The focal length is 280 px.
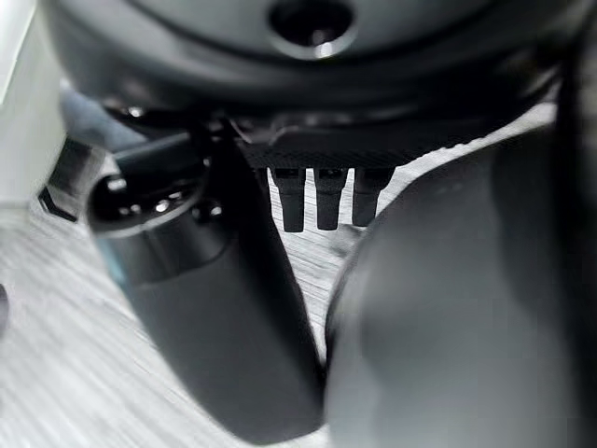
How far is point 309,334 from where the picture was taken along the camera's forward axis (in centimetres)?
6.7

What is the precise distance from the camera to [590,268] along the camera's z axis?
2.37 inches

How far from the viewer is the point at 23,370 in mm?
899

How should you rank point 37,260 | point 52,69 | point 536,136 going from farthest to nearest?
point 37,260, point 52,69, point 536,136

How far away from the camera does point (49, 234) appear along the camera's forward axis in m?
0.879

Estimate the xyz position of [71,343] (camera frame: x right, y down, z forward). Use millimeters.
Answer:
(-648, 315, 801)

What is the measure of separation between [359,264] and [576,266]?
51 millimetres

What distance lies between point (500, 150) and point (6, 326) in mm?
1425

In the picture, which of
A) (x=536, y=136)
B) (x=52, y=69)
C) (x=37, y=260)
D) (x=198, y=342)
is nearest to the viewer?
(x=198, y=342)

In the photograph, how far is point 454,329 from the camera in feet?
0.222

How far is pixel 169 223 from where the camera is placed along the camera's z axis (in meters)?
0.044

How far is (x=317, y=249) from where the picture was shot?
0.521 meters

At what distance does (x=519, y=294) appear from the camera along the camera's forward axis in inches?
2.55

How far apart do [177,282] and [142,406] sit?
829mm

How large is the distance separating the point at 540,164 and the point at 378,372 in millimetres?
67

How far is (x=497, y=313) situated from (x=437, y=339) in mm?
15

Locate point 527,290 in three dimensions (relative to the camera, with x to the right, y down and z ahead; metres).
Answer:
(0.053, 0.013, 0.064)

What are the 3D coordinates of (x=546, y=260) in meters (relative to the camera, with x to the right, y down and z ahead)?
(0.057, 0.006, 0.065)

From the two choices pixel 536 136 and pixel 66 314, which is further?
pixel 66 314

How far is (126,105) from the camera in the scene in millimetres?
43

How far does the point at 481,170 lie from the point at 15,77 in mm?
846

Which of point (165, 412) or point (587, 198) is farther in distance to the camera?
point (165, 412)

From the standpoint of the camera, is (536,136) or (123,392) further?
(123,392)
